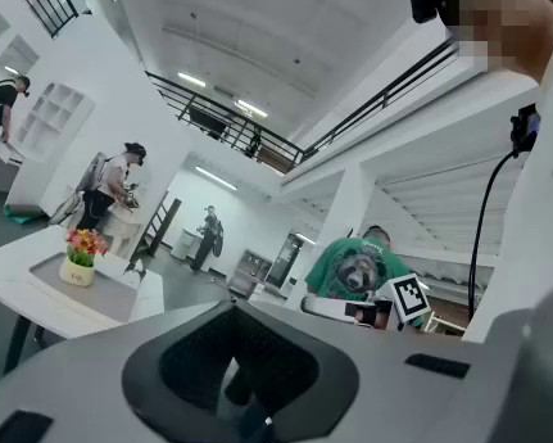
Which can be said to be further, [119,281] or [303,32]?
[303,32]

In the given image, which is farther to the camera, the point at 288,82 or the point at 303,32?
the point at 288,82

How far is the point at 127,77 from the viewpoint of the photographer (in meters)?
1.900

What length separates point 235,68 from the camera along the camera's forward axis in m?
5.219

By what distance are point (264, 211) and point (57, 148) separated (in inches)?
181.15

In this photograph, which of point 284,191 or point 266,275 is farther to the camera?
point 266,275

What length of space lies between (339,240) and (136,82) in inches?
130.05

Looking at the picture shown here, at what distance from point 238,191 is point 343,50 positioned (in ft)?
14.420

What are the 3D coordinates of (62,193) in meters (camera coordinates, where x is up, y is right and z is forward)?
(0.335, -2.881, 1.634)

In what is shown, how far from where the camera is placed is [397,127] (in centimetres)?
147.1

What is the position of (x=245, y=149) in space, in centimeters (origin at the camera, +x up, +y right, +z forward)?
(168.2, -68.1, 430.3)

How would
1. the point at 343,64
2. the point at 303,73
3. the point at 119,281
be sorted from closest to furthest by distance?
the point at 119,281 < the point at 343,64 < the point at 303,73

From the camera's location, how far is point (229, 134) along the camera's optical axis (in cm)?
412.8

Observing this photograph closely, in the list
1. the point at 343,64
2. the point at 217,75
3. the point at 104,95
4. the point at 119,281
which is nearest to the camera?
the point at 119,281

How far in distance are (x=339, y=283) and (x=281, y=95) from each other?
21.731 ft

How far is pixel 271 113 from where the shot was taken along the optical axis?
687.7 centimetres

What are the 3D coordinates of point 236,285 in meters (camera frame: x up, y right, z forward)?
(-1.671, -0.979, 4.838)

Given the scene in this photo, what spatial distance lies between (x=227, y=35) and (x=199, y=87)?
2.594 m

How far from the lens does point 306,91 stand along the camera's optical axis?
5340mm

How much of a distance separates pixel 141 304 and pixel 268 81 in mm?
6809

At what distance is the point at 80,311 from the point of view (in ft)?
1.255

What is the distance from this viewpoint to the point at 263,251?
516.6 cm

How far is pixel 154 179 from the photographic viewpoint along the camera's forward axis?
214.1cm
